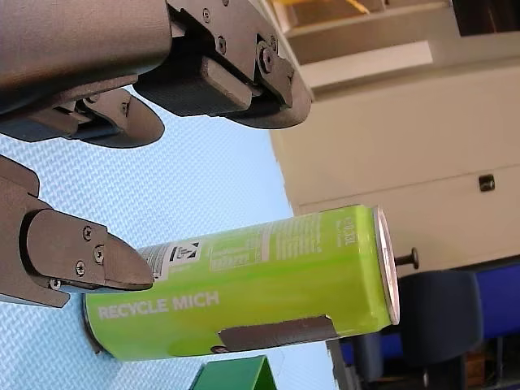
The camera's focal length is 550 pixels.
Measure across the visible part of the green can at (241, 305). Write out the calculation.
True span ≈ 5.3 cm
Opposite edges: (230, 230), (249, 349)
Apparent span = √((249 - 230)² + (349 - 230)²) = 121 px
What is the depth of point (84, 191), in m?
0.27
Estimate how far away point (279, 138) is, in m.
2.48
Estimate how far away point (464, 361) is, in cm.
264.2
